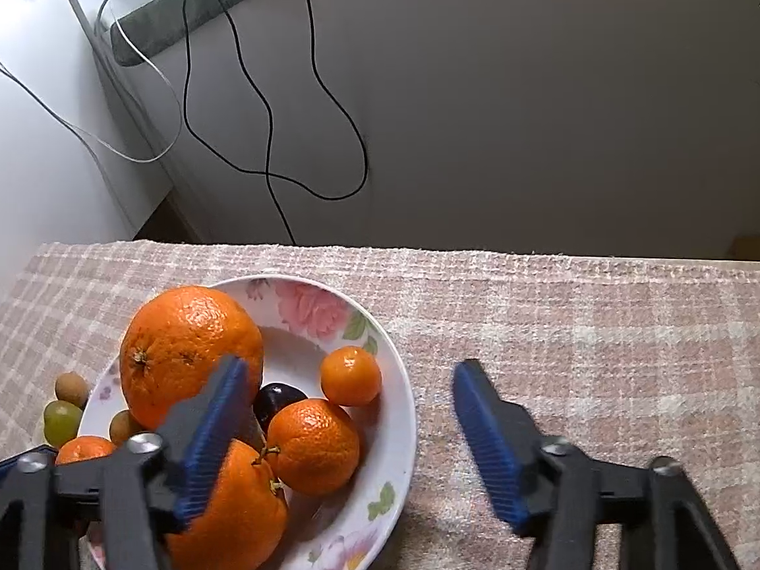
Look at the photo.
To grasp the small mandarin at (350, 375), the gripper must open about 2.3 centimetres.
The distance of the flowered white plate at (397, 437) from the small mandarin at (350, 375) is about 3.0 centimetres.
The camera sees the flowered white plate at (397, 437) at a depth of 14.0 centimetres.
